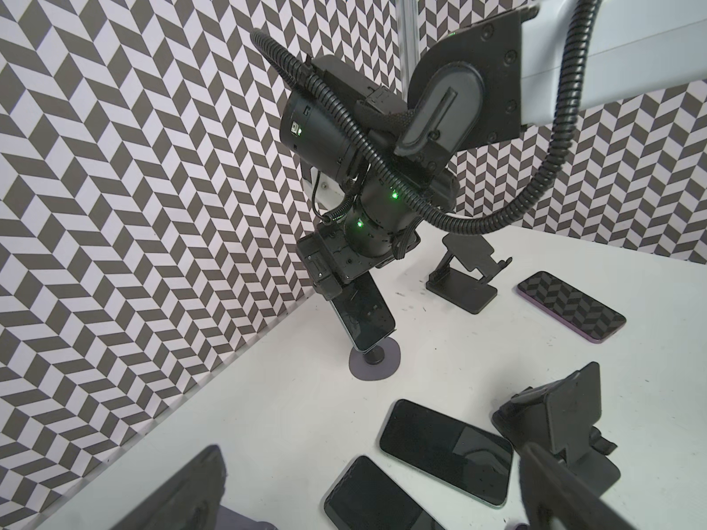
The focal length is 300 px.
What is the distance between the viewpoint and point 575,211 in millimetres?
629

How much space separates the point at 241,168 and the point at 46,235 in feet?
0.817

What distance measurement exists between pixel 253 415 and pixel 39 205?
34.0 centimetres

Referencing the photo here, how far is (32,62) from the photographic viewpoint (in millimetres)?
324

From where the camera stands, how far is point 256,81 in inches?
19.15

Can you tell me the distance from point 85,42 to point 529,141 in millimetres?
712

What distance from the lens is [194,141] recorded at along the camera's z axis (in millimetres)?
443

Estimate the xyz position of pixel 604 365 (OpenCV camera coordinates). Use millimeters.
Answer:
(338, 127, 376)

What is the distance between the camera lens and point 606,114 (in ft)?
1.727

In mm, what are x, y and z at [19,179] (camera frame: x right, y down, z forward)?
(-342, -79, 333)

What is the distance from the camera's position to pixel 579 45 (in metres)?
0.125

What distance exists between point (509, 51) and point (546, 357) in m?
0.390

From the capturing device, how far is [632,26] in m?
0.126

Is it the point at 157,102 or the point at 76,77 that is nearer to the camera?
the point at 76,77

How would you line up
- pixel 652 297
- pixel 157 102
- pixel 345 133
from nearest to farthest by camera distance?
pixel 345 133
pixel 157 102
pixel 652 297

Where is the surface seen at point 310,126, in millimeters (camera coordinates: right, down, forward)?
(-30, -96, 233)

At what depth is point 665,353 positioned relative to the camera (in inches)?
14.57

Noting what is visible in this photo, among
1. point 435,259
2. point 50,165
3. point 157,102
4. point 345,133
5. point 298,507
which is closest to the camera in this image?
point 345,133

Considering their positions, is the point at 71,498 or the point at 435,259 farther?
the point at 435,259

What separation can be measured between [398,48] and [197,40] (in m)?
0.440

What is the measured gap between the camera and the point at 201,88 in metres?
0.434

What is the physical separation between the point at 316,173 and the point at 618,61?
0.808ft

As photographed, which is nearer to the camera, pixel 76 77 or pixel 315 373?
pixel 76 77
